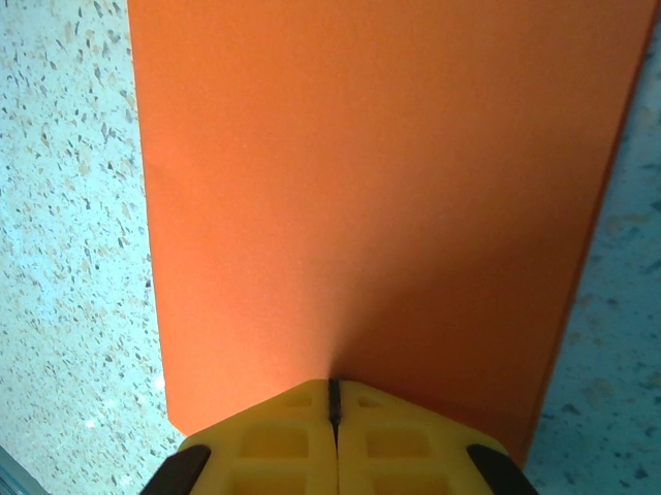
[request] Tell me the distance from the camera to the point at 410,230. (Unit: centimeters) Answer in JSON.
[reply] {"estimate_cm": 7.2}
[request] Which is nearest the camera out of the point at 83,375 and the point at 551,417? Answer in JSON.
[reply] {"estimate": "point at 551,417"}
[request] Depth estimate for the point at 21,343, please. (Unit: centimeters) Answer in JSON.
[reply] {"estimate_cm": 18.9}
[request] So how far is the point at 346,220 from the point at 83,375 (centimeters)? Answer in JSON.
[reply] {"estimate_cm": 14.6}
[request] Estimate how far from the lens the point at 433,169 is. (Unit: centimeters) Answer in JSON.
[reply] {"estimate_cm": 6.7}
